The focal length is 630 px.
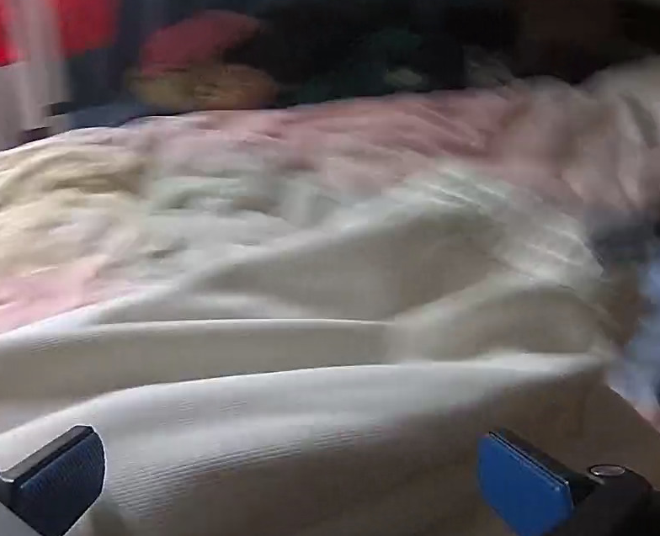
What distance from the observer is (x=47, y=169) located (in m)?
0.550

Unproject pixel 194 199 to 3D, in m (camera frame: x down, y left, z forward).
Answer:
(-0.059, 0.114, 0.524)

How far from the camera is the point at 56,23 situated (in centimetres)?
113.7

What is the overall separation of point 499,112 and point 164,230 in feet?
1.364

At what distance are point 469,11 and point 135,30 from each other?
98.5 centimetres

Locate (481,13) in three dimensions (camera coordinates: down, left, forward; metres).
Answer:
(-0.786, -0.472, 1.792)

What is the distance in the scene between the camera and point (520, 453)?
4.77 inches

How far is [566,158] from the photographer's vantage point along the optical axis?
0.642m

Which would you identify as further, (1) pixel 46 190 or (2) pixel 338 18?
(2) pixel 338 18

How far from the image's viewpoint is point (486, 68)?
1.501 m

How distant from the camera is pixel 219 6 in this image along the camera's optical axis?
1555 mm

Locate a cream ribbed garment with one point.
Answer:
(254, 363)

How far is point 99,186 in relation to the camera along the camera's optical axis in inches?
21.25

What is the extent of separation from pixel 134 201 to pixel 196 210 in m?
0.062

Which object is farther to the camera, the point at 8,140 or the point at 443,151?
the point at 8,140

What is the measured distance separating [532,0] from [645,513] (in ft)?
5.903

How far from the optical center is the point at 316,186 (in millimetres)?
550

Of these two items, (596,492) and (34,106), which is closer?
(596,492)
